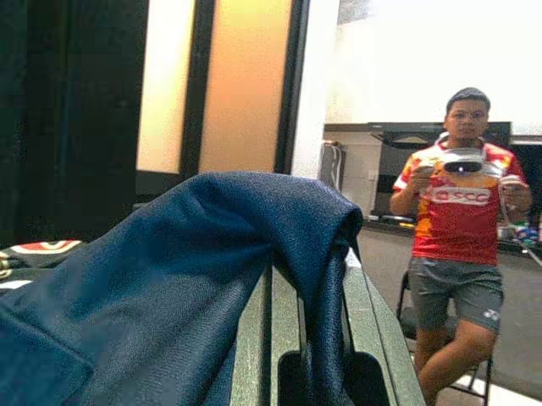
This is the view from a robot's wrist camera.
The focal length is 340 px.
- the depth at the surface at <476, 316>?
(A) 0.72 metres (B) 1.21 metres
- (B)
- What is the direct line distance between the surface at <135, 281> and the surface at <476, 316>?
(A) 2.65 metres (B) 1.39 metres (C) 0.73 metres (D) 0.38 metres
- (B)
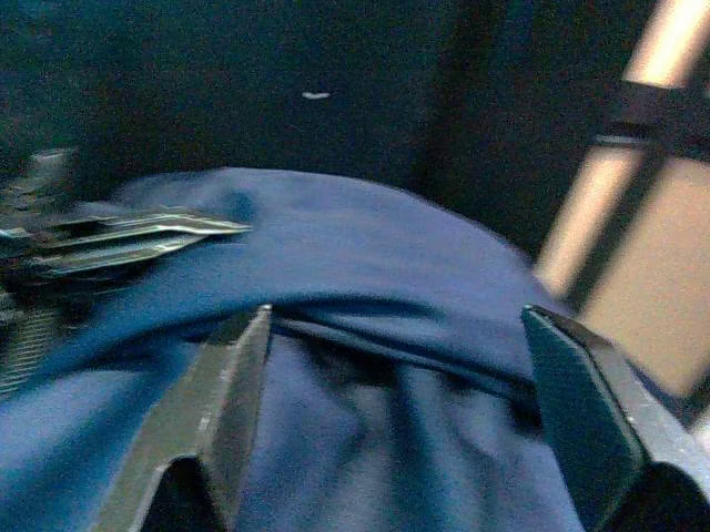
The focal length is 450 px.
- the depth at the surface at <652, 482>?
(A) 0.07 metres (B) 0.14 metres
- (A)
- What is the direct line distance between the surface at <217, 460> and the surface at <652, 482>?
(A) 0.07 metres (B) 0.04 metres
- (A)
